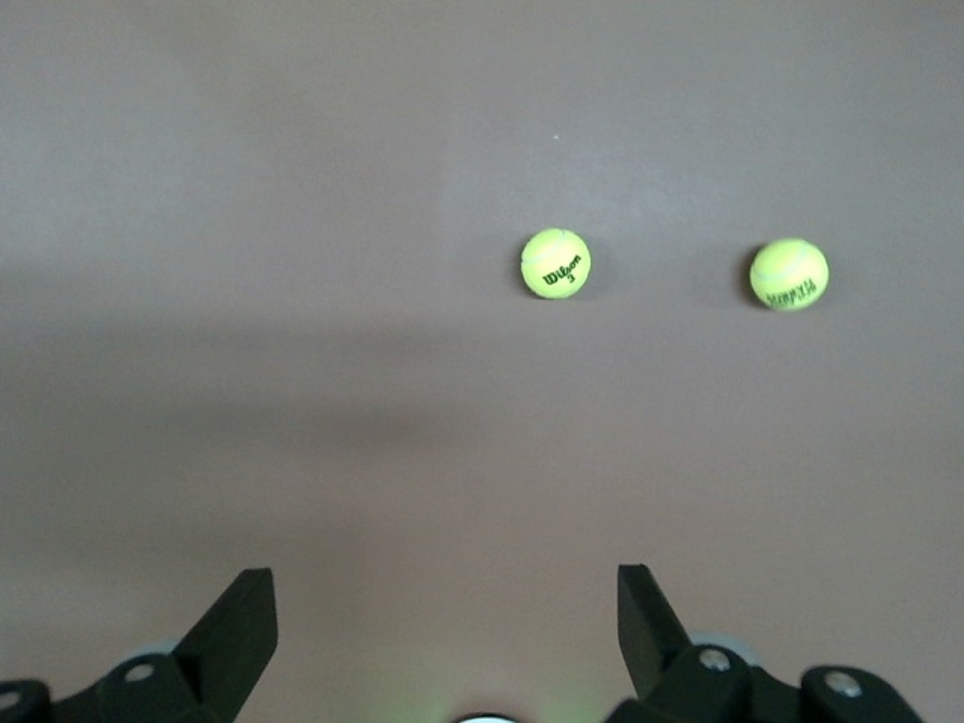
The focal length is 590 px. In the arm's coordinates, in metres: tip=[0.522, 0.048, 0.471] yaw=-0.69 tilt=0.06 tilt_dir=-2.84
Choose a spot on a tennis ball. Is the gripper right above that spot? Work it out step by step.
Tennis ball: at (558, 262)
Where the gripper would land: (484, 348)
Gap right in the image ~ 0.073 m
Gap up in the image ~ 0.089 m
Image right, in the arm's axes = (cos(yaw), sin(yaw)) = (cos(-0.69), sin(-0.69)) = (0.771, -0.637)
Image up, in the arm's axes = (-sin(yaw), cos(yaw)) = (0.637, 0.771)
Move = gap right * image right + gap up * image up = 0.073 * (0.771, -0.637) + 0.089 * (0.637, 0.771) = (0.113, 0.022) m
New position = tip + move = (0.522, 0.048) + (0.113, 0.022) = (0.635, 0.070) m
Length of the move = sqrt(0.113**2 + 0.022**2) = 0.115 m
Lined up (within 0.02 m)? 0.115 >= 0.02, so no
